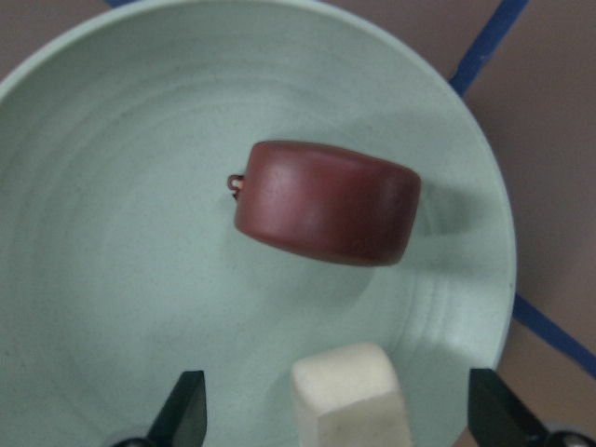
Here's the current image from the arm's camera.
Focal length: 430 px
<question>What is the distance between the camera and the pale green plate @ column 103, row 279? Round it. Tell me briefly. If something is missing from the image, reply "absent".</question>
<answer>In camera coordinates, the pale green plate @ column 103, row 279 has a depth of 15 cm.</answer>
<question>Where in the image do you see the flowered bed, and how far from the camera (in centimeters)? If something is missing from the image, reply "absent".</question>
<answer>absent</answer>
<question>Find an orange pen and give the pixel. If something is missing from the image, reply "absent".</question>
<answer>absent</answer>
